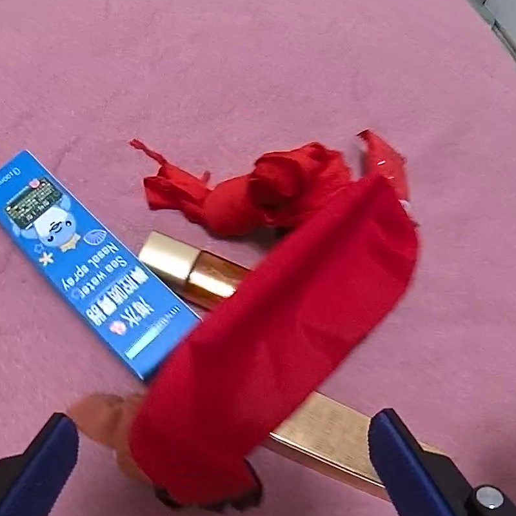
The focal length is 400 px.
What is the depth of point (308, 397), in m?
0.198
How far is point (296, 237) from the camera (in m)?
0.169
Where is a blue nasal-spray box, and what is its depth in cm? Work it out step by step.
Location: (134, 312)
Edge pixels: (56, 289), (111, 234)
Size in pixels = sqrt((111 - 56)**2 + (289 - 234)**2) = 78 px
Real size ~ 4.2 cm
Depth = focal length * real size / size in pixels = 400 * 4.2 / 78 = 21.5 cm
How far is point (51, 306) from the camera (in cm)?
23.8
